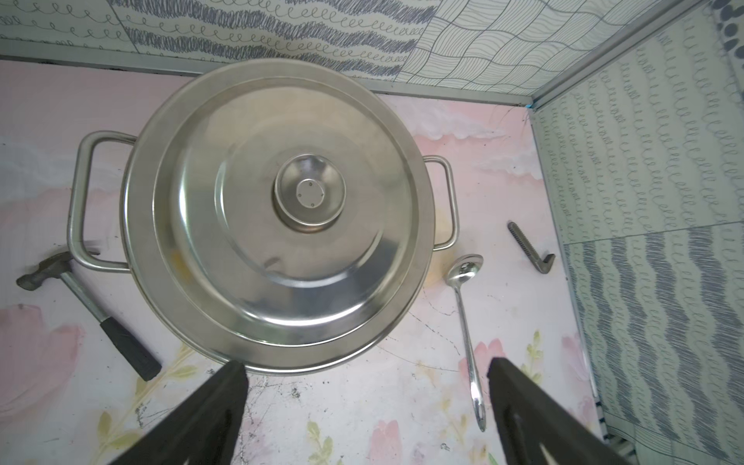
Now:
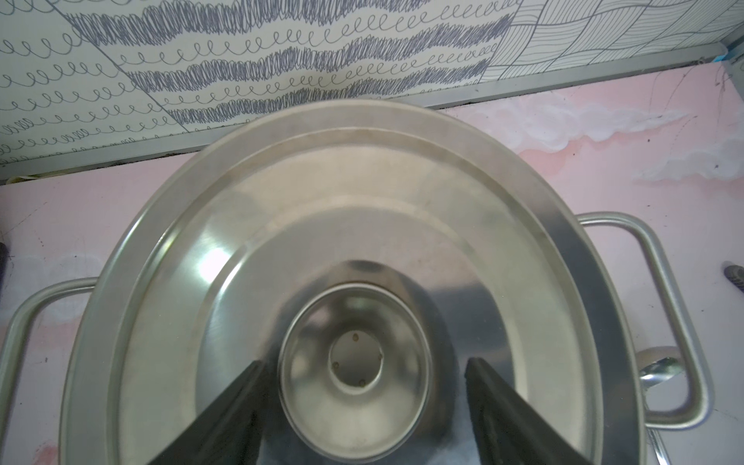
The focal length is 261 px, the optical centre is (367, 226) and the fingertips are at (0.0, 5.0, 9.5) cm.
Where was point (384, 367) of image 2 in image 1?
[323, 199]
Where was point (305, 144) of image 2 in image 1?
[283, 82]
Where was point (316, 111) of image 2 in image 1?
[292, 64]
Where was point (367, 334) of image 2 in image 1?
[317, 182]
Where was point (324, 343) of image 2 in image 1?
[294, 183]
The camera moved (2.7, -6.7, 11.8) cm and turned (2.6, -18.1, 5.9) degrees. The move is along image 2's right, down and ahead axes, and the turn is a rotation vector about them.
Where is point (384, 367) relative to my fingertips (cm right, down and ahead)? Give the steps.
Same point in image 1: (323, 199)
Lens distortion: small, but non-square pixels can throw off triangulation
Estimated depth ≈ 10.4 cm
Right of the camera ≈ 0.7 cm
Down from the camera ≈ 5.3 cm
Offset = (right, down, depth) − fingertips = (0.7, 5.3, 10.4) − (0.0, 5.0, 9.5) = (0.7, 0.3, 0.9) cm
Between the fingers? maybe
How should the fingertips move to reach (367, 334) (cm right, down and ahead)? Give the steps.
Same point in image 1: (317, 182)
Lens distortion: small, but non-square pixels can throw off triangulation
Estimated depth ≈ 10.7 cm
Right of the camera ≈ 0.0 cm
Down from the camera ≈ 4.1 cm
Offset = (right, down, depth) − fingertips = (0.0, 4.1, 10.7) − (0.0, 5.0, 9.5) = (0.0, -0.9, 1.2) cm
Between the fingers? maybe
